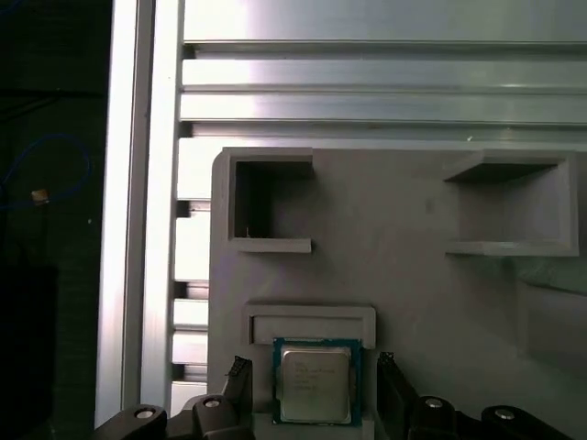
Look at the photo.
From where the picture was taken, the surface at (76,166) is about 1059 mm away.
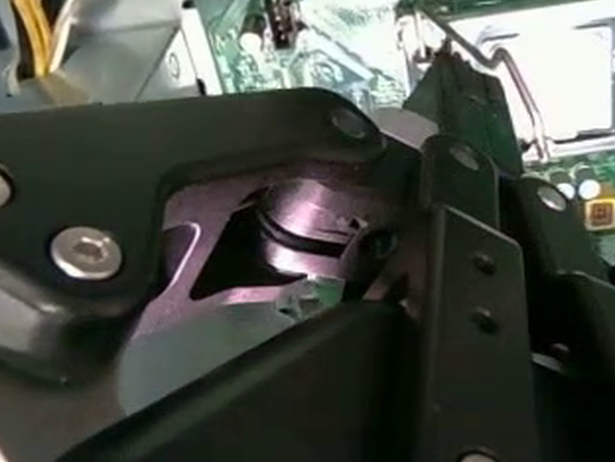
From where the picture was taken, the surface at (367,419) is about 76 mm away.
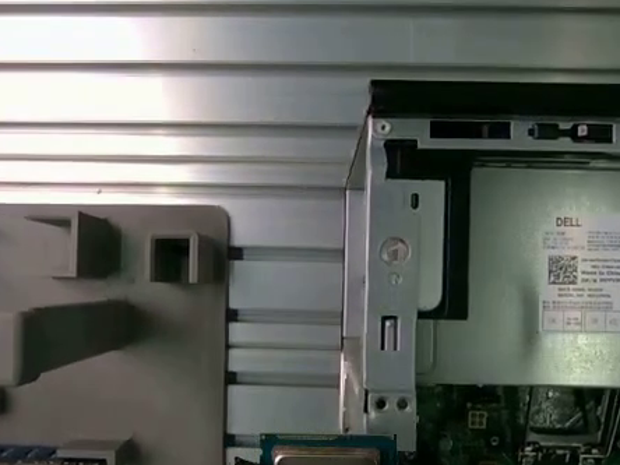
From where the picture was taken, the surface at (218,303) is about 345 mm away.
